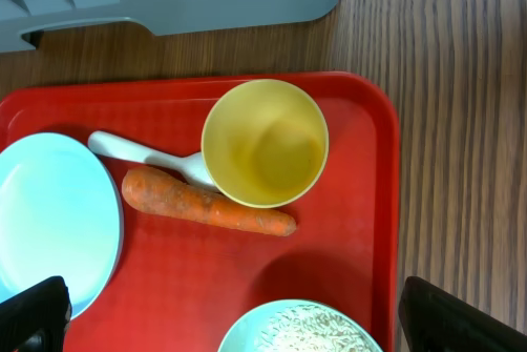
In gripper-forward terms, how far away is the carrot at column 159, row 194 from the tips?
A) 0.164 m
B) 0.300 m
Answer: A
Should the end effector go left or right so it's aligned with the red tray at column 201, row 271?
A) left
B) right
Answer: A
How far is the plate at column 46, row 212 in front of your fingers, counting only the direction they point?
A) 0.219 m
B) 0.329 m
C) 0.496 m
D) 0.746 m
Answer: A
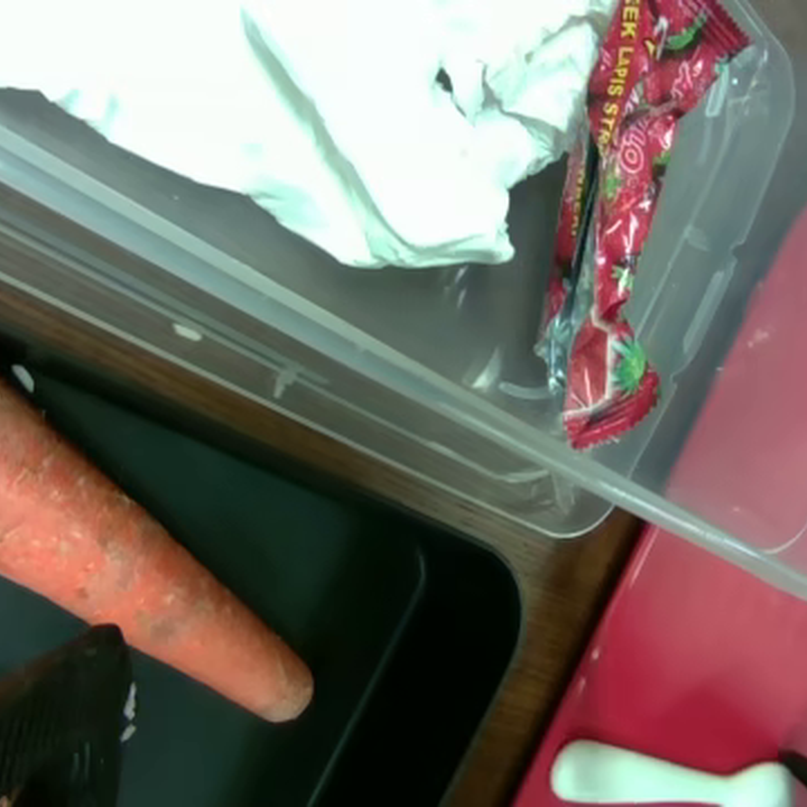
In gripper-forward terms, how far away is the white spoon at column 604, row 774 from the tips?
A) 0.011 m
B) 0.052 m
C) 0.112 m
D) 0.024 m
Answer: C
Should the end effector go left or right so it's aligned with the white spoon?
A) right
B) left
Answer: A
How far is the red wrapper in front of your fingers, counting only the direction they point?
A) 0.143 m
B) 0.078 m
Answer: A
